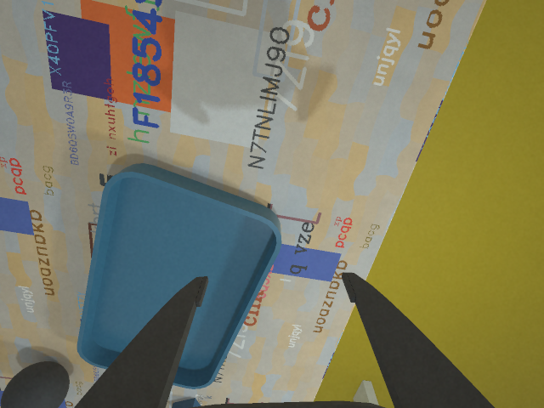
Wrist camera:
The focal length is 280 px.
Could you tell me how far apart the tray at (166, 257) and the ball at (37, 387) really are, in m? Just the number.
0.251
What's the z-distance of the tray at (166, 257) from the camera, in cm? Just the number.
33.5
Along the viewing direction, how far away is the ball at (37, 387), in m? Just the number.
0.367
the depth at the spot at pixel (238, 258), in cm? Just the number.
33.7
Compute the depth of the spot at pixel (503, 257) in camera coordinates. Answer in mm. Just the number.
1477
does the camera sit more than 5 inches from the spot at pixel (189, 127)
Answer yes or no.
yes
